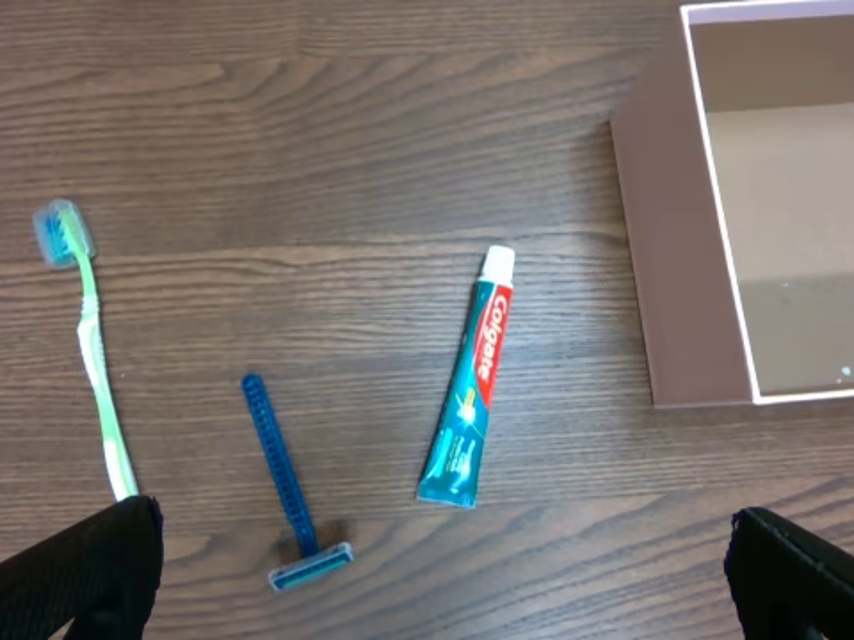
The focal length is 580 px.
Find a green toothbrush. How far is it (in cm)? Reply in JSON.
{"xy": [61, 230], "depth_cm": 32.4}
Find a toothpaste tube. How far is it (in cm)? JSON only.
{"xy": [449, 486], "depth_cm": 31.4}
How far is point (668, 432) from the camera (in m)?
0.335
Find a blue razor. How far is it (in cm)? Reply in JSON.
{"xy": [317, 562], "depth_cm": 29.7}
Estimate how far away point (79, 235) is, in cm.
32.7
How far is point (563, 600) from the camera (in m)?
0.316
